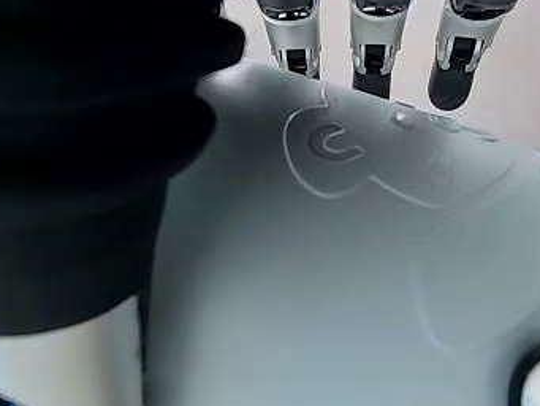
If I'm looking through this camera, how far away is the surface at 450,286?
I'd estimate 3.4 inches.
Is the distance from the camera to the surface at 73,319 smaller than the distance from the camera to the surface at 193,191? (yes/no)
yes
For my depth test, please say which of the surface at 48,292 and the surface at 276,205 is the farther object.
My answer is the surface at 276,205.
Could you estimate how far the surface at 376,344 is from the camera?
It's roughly 3.5 inches from the lens.
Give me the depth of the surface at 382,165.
About 3.6 inches from the camera.
